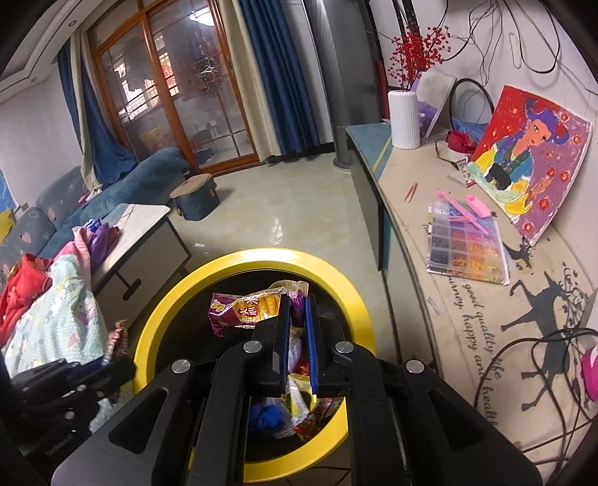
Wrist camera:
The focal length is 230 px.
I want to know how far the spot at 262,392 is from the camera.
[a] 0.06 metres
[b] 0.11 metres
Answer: [a]
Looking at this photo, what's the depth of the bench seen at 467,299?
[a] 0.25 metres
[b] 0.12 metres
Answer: [a]
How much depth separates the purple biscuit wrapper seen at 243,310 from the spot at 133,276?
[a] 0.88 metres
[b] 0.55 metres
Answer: [b]
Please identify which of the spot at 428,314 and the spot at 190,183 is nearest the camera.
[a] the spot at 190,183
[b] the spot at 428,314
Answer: [b]
